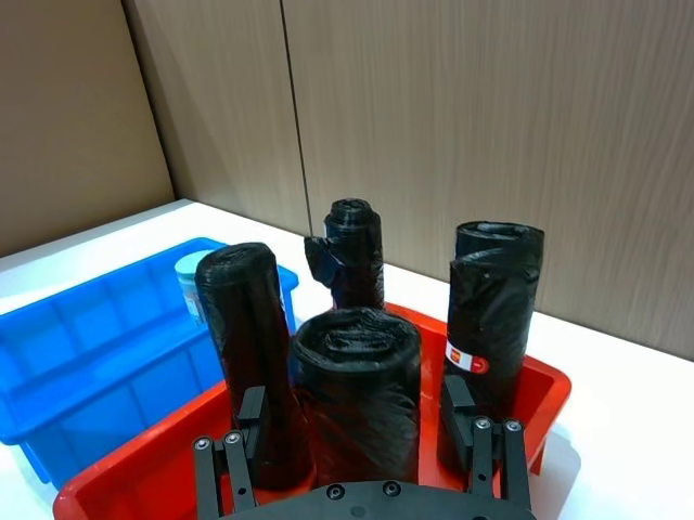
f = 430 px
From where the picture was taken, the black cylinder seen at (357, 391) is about 14.5 centimeters away.
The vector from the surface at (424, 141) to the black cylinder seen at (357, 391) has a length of 35.0 centimeters.
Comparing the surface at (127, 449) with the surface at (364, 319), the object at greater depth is the surface at (127, 449).
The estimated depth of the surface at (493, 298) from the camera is 21.8 centimeters.
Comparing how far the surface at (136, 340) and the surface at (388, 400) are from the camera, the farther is the surface at (136, 340).
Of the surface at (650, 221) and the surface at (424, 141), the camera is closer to the surface at (650, 221).
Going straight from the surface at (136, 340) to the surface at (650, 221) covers 47.8 centimeters.
